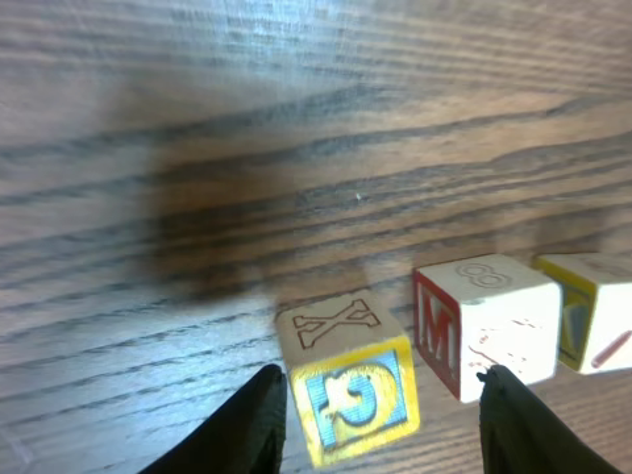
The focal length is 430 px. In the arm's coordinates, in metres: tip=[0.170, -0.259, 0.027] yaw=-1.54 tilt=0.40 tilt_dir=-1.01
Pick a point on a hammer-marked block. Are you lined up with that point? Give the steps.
Hammer-marked block: at (341, 335)
Spot straight below the gripper: (365, 372)
Offset right in the image ≈ -0.004 m
Offset up in the image ≈ 0.007 m
Image right, in the arm's axes = (cos(yaw), sin(yaw)) = (cos(-1.54), sin(-1.54)) = (0.031, -1.000)
Image up, in the arm's axes = (-sin(yaw), cos(yaw)) = (1.000, 0.031)
Move = offset right · image right + offset up · image up = -0.004 · (0.031, -1.000) + 0.007 · (1.000, 0.031) = (0.007, 0.004) m
Goal = tip + move = (0.170, -0.259) + (0.007, 0.004) = (0.177, -0.255) m
Distance to move = √(0.007² + 0.004²) = 0.008 m
Lined up (within 0.02 m)? 0.008 < 0.02, so yes
